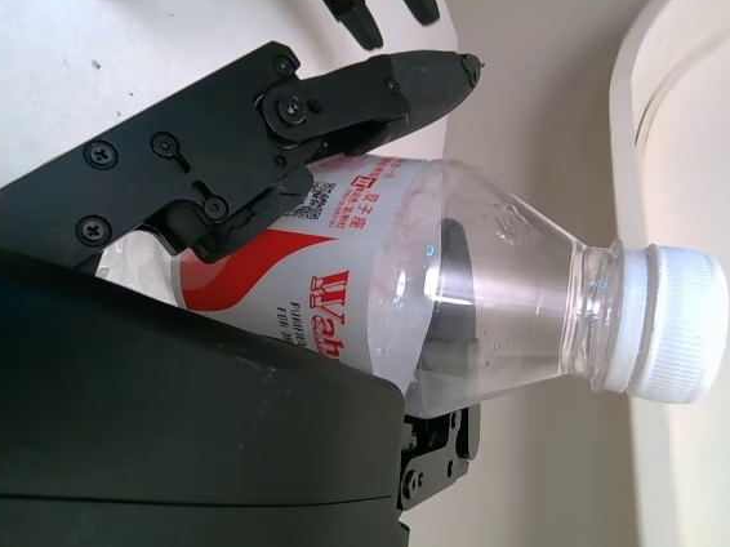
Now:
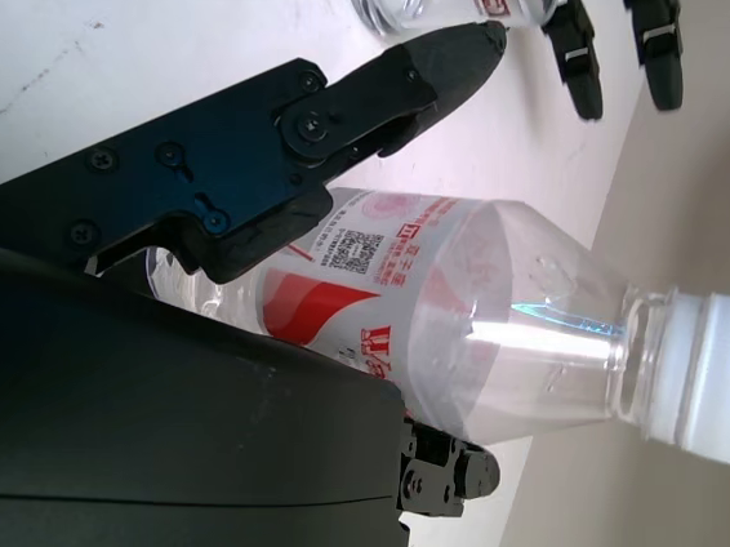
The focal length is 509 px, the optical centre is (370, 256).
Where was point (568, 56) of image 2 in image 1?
out of view
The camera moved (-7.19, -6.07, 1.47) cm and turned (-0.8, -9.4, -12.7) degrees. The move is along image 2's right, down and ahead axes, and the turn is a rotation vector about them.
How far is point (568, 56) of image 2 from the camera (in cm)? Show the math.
Match in image 1: out of view, so can't triangulate
Estimated depth ≈ 40.1 cm
